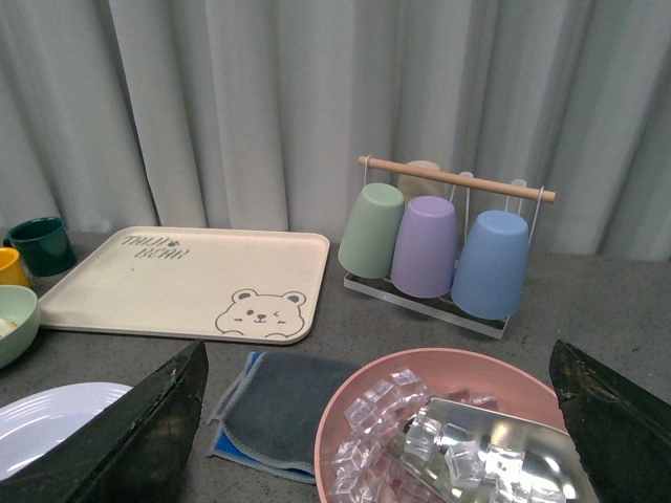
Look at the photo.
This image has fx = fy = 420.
> If the image centre were the origin and the x-axis pointed right, would the pale green bowl seen at (19, 308)'s x value be negative or positive?
A) positive
B) negative
B
> If the wrist camera were rolled a full turn about its viewing axis before the shot, which side of the purple cup seen at (425, 254) would the dark green cup seen at (40, 240) appear on, left or right?
A) right
B) left
B
> If the camera panned right, would the yellow cup seen at (13, 275)'s distance from the centre of the view grow?
A) yes
B) no
A
> After a horizontal flip (left swapped with right), which half of the image would the pale green bowl seen at (19, 308) be in, left or right?
A) left
B) right
B
> If columns are counted from the image's right edge, is the dark green cup seen at (40, 240)'s column number minus the purple cup seen at (425, 254)'s negative or positive?
A) positive
B) negative
A
